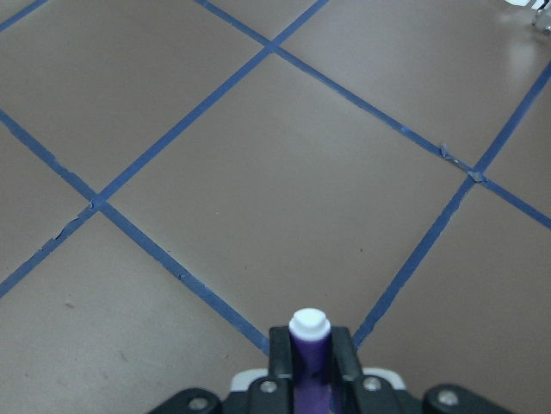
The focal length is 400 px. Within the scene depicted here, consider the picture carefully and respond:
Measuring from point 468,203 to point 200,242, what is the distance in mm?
241

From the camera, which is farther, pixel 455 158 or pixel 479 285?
pixel 455 158

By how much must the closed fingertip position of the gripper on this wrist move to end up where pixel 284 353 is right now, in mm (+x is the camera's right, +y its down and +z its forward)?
(-10, -9, -25)

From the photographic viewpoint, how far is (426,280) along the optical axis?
12.97 inches

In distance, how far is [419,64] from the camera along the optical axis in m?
0.424

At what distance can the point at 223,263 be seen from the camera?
0.330 metres

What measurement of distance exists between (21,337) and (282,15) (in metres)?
0.400

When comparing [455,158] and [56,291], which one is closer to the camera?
[56,291]

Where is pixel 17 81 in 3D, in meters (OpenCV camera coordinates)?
(-0.262, -0.128, 0.400)

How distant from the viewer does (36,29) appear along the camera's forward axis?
429mm

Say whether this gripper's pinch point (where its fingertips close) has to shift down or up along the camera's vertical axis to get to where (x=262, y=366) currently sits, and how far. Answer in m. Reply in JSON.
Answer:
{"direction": "down", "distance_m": 0.060}

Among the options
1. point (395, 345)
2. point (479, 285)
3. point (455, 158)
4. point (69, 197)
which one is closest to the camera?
point (395, 345)

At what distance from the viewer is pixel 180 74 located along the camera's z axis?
1.343 feet

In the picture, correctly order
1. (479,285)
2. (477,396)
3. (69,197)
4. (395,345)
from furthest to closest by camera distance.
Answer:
(69,197) → (479,285) → (395,345) → (477,396)

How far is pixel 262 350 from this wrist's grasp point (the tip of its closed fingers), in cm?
15.4

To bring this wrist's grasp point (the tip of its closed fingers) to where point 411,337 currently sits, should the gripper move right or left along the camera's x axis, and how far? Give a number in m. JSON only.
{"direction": "right", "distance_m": 0.092}

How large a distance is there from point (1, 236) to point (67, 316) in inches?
3.71

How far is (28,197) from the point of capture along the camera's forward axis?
1.144 feet

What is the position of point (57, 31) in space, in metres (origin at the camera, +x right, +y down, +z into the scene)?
(-0.237, -0.191, 0.428)

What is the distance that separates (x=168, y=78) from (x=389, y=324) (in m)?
0.313

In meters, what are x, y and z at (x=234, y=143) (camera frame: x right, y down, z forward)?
(-0.041, -0.061, 0.378)

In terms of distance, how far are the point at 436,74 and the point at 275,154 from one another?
19.5cm

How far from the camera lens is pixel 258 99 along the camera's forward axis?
399 millimetres

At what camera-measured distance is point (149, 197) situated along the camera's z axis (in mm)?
352

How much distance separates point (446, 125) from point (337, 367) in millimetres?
329

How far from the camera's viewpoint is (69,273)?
32.3 cm
